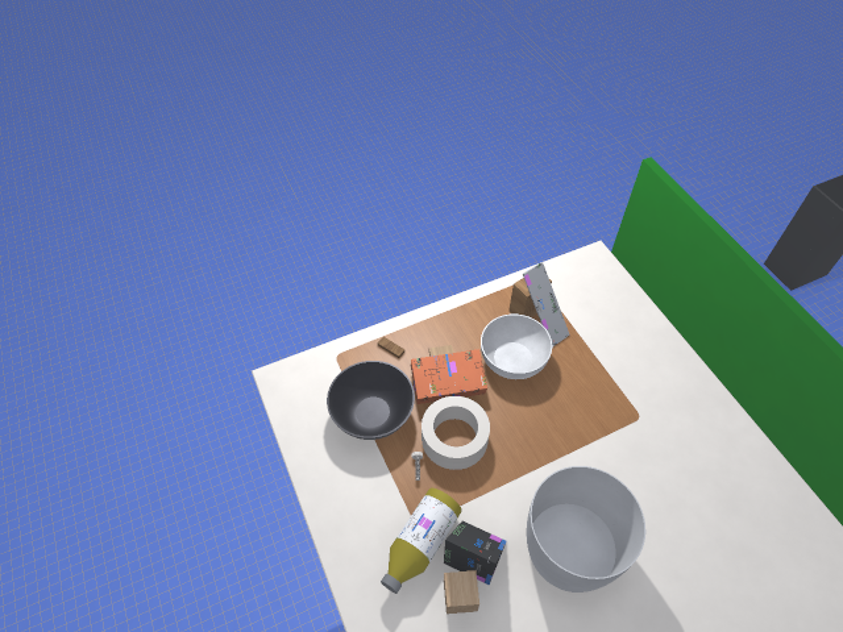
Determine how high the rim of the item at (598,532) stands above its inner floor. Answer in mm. About 123 millimetres.
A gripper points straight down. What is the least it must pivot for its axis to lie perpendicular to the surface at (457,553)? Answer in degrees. About 89°.
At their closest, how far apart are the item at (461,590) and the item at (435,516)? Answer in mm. About 28 millimetres.
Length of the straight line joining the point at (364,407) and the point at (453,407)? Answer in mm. About 165 millimetres.
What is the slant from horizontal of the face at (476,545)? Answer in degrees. About 57°.
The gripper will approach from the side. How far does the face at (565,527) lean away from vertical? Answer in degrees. About 90°.
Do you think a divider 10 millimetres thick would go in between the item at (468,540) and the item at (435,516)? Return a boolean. False
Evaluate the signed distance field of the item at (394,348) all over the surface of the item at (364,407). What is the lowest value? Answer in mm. About 60 millimetres.
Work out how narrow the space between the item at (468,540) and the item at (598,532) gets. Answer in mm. About 33 millimetres.
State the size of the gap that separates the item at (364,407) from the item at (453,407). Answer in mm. About 22 millimetres.
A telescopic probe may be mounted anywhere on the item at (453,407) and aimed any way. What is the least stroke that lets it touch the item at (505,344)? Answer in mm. About 78 millimetres.
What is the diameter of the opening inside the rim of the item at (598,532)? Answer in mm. About 159 millimetres.
